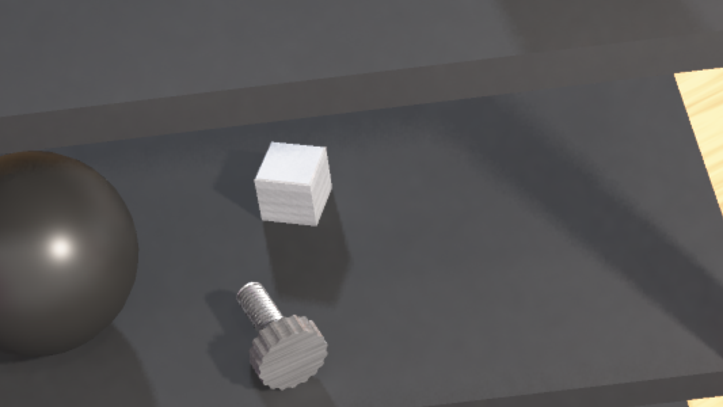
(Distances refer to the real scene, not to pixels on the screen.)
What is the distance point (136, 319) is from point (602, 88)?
0.197m

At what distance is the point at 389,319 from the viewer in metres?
0.526

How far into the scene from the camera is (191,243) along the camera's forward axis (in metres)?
0.562

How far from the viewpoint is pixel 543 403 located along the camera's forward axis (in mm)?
501

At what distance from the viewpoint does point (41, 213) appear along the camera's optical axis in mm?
487

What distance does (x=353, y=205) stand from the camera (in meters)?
0.568

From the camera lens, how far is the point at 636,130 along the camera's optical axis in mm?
582

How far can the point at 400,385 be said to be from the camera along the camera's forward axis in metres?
0.504

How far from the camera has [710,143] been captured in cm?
79.1

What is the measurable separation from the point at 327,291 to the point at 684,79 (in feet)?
1.163

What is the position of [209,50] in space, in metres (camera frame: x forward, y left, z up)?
(0.420, 0.040, 0.040)

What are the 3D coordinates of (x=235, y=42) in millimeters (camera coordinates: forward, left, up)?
(421, 33, 43)
